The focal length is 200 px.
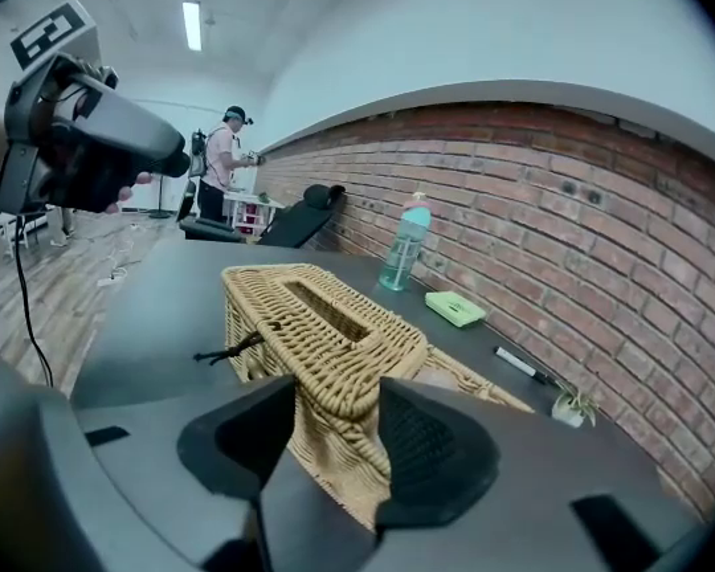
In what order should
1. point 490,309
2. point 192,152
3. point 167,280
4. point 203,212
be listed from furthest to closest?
point 203,212 → point 192,152 → point 490,309 → point 167,280

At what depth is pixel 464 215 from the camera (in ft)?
1.988

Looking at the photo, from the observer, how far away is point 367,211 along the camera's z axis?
96.9cm

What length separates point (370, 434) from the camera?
9.9 centimetres

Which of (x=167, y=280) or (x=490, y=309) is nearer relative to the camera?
(x=167, y=280)

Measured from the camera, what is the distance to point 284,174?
2.020 m

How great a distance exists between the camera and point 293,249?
0.635 m

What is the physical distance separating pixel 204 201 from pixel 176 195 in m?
2.520

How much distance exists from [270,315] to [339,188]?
1039 mm

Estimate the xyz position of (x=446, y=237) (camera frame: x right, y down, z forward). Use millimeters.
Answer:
(312, -166, 658)

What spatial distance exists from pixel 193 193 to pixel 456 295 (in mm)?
2048

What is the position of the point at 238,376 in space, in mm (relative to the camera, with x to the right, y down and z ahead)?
(-127, 100, 185)

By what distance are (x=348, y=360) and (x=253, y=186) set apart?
173.49 inches

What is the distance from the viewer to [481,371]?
0.333 metres

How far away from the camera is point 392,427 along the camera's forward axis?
83 mm

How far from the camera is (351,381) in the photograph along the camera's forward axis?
11.6cm

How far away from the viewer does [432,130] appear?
660mm

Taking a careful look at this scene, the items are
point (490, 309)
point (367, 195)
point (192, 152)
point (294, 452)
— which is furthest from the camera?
point (192, 152)

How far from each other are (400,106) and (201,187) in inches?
71.32

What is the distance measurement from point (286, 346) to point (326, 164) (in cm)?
148.4

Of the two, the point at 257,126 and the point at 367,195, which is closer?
the point at 367,195

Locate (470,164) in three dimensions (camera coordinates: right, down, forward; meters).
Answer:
(0.388, -0.404, 0.569)

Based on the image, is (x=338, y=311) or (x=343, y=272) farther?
(x=343, y=272)
